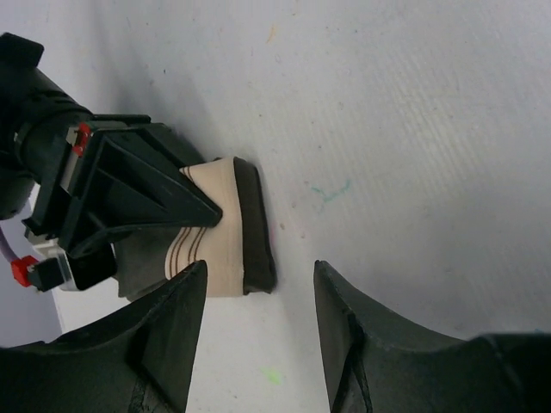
does the gripper need to shift right to line up with the pale pink underwear seen at (225,249)
(A) Yes
(B) No
Answer:
B
How far is the pale pink underwear seen at (225,249) beyond where the jaws currently end, along the gripper axis? Round it.
Answer:
3 cm
